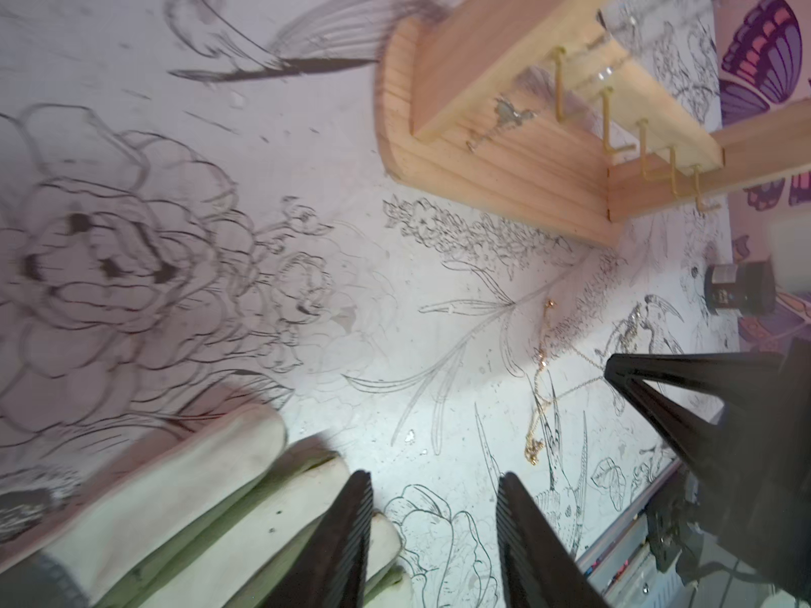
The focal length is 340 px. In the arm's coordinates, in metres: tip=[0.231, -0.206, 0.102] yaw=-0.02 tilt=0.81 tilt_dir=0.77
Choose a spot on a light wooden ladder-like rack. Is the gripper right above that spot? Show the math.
Light wooden ladder-like rack: pixel (543, 176)
Spot straight below the gripper: (327, 418)
Error right in the picture ≈ 0.154 m
Error up in the picture ≈ 0.147 m
Picture right, in the arm's axes = (cos(yaw), sin(yaw)) = (cos(-0.02), sin(-0.02)) = (1.000, -0.020)
Picture up, in the arm's axes = (-sin(yaw), cos(yaw)) = (0.020, 1.000)
Move = error right * picture right + error up * picture up = 0.154 * (1.000, -0.020) + 0.147 * (0.020, 1.000) = (0.157, 0.144) m
New position = tip + move = (0.231, -0.206) + (0.157, 0.144) = (0.388, -0.062) m
Length of the move = sqrt(0.157^2 + 0.144^2) = 0.213 m
Lined up (within 0.02 m)? 0.213 >= 0.02, so no
